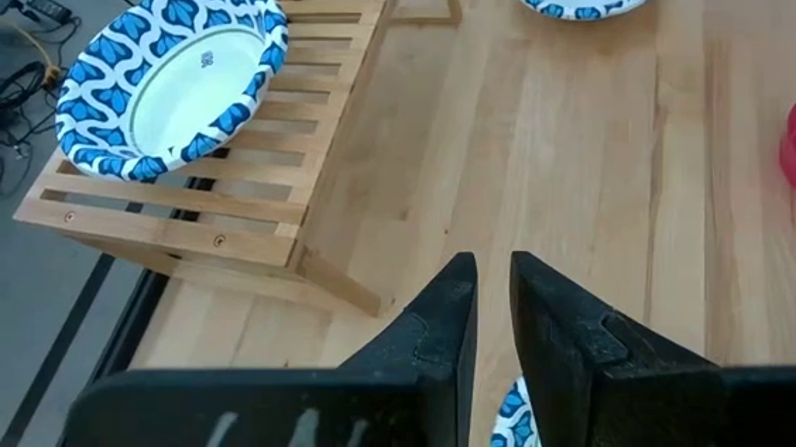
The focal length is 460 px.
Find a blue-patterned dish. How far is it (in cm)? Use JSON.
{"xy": [171, 74], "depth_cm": 39.2}
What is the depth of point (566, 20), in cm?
54.0
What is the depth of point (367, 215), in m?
0.49
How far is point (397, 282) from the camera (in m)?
0.45
